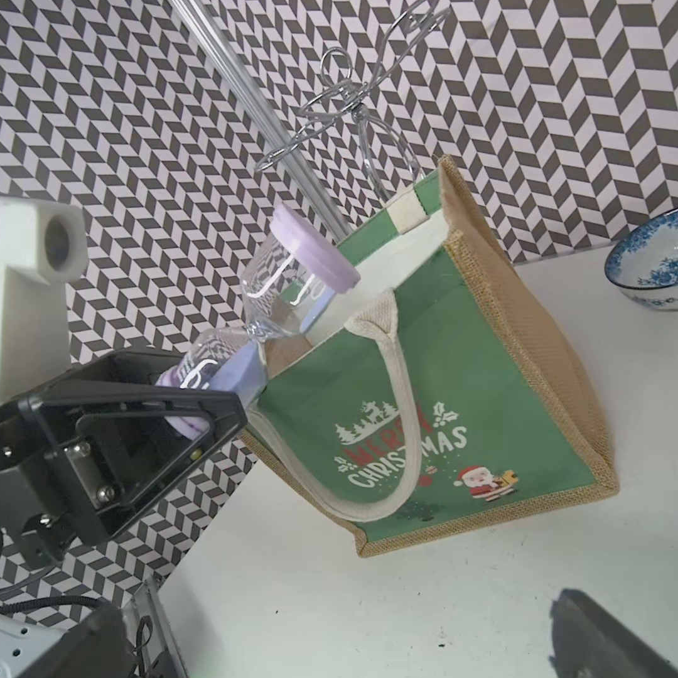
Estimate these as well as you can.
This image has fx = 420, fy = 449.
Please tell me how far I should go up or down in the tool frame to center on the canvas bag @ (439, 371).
3.8 cm down

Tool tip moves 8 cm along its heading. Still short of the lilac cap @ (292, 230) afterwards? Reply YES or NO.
YES

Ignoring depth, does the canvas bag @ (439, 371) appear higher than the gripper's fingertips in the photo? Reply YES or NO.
YES

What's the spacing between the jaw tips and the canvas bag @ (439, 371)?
about 22.6 cm

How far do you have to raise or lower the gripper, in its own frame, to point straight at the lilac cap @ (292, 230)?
6.4 cm up

